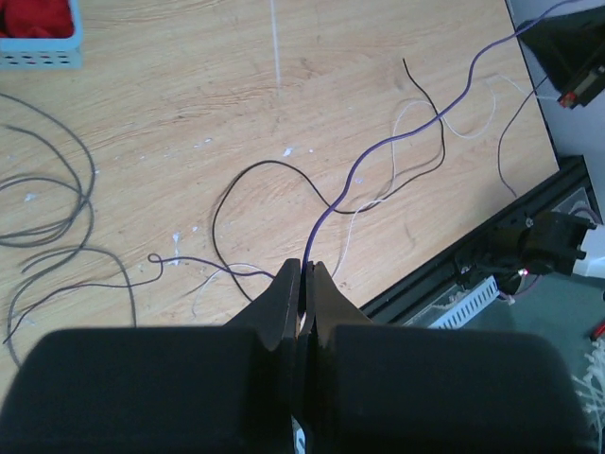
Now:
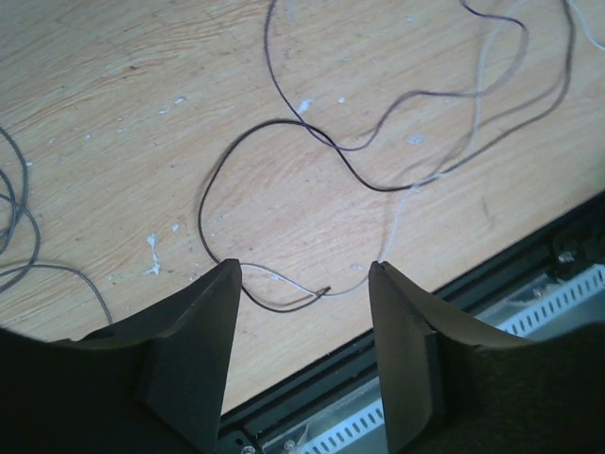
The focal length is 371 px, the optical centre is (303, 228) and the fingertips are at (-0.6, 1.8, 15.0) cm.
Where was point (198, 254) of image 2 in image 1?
[209, 251]
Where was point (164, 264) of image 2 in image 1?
[182, 257]
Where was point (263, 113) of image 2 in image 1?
[261, 154]
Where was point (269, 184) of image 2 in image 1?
[263, 202]
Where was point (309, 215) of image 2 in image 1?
[290, 227]
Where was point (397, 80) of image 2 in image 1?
[344, 142]
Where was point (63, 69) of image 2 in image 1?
[135, 113]
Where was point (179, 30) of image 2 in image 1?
[212, 98]
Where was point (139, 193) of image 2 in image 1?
[172, 200]
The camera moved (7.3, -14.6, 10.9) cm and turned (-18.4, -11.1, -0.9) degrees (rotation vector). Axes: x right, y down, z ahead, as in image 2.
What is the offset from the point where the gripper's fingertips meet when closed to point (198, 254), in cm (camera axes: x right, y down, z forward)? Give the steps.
Match in image 1: (209, 251)
Lens distortion: small
Without the rotation = (209, 251) rotated by (18.4, 11.1, 0.9) degrees = (282, 129)
Disparity in y = 129 - 254 = -125 px
Pixels from centre = 129 - 228 = -99 px
Depth = (focal length · move down - pixels from centre · move ahead) / disparity = (371 · (-14.6) - (-99) · 10.9) / (-125) = (-5416.6 - (-1079.1)) / (-125) = -4337.5 / (-125) = 34.7 cm
Right of the camera = (x - centre x) · depth / focal length = (198 - 303) · 34.7 / 371 = -9.8 cm
Down from the camera = (y - centre y) · depth / focal length = (254 - 228) · 34.7 / 371 = 2.4 cm
Offset = (right, down, depth) - fingertips = (-9.8, 2.4, 34.7) - (-0.6, 1.8, 15.0) = (-9.2, 0.6, 19.7) cm
Between the fingers? no
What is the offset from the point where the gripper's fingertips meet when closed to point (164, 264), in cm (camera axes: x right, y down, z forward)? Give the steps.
Match in image 1: (182, 257)
Lens distortion: small
Without the rotation = (182, 257) rotated by (18.4, 11.1, 0.9) degrees = (257, 136)
Disparity in y = 136 - 264 = -128 px
Pixels from centre = 136 - 228 = -92 px
Depth = (focal length · move down - pixels from centre · move ahead) / disparity = (371 · (-14.6) - (-92) · 10.9) / (-128) = (-5416.6 - (-1002.8)) / (-128) = -4413.8 / (-128) = 34.5 cm
Right of the camera = (x - centre x) · depth / focal length = (164 - 303) · 34.5 / 371 = -12.9 cm
Down from the camera = (y - centre y) · depth / focal length = (264 - 228) · 34.5 / 371 = 3.3 cm
Offset = (right, down, depth) - fingertips = (-12.9, 3.3, 34.5) - (-0.6, 1.8, 15.0) = (-12.3, 1.5, 19.5) cm
Between the fingers? no
